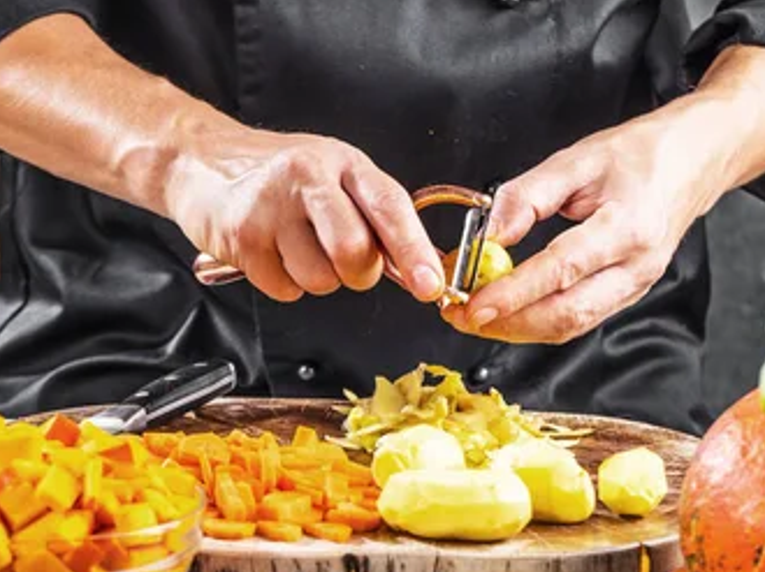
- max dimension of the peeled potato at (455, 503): 0.09 m
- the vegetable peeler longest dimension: 0.19 m
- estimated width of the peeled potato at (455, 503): 0.04 m
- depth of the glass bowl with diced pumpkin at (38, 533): 1.63 m
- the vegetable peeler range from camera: 2.08 m
